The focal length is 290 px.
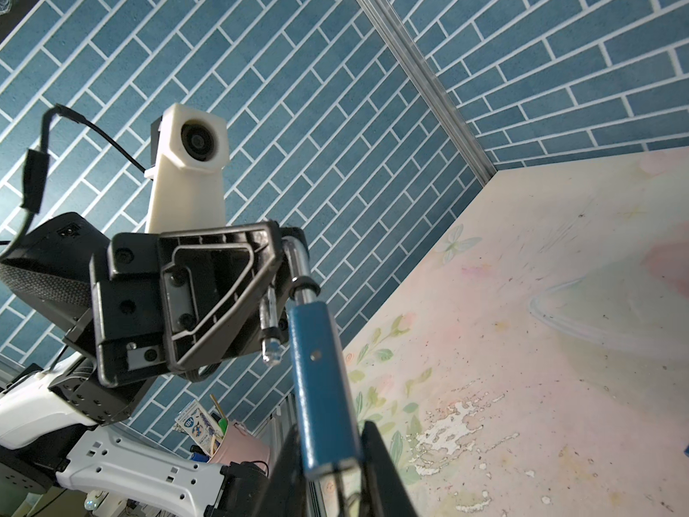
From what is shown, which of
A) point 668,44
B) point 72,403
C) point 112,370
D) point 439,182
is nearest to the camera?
point 112,370

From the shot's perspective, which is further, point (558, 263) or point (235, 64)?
point (235, 64)

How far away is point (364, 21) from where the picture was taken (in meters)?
0.645

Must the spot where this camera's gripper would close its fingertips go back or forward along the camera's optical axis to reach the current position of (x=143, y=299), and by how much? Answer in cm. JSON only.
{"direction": "forward", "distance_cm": 3.2}

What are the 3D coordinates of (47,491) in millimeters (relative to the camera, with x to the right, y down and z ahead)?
(-331, 242, 296)

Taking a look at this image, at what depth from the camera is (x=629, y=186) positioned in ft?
1.480

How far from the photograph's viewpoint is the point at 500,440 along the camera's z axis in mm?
337

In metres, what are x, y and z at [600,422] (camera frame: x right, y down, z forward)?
(0.248, 0.149, 0.290)

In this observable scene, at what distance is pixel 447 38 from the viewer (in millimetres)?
592

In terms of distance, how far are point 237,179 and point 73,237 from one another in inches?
18.72

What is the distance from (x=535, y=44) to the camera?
0.487 meters

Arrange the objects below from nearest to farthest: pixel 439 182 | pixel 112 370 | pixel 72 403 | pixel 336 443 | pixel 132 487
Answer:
pixel 336 443, pixel 112 370, pixel 72 403, pixel 132 487, pixel 439 182

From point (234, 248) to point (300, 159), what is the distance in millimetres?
577

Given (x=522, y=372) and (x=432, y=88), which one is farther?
(x=432, y=88)

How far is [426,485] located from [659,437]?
0.754ft

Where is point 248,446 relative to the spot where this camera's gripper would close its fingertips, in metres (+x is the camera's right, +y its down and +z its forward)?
(-0.196, 0.317, 0.495)

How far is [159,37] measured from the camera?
21.19 inches

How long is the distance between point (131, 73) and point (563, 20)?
2.315ft

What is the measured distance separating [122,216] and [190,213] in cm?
55.1

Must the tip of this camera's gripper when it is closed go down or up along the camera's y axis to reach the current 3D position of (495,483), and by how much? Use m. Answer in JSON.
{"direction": "down", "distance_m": 0.172}

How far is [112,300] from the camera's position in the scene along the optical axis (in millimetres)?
117

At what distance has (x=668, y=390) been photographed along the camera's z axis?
10.79 inches

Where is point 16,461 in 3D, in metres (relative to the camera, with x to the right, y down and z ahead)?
(-0.345, 0.199, 0.279)

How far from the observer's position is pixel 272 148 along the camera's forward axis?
24.70 inches

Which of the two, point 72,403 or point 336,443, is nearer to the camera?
point 336,443

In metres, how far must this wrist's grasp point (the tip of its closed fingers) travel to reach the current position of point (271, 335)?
0.040

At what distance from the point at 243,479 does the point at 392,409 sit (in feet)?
0.794
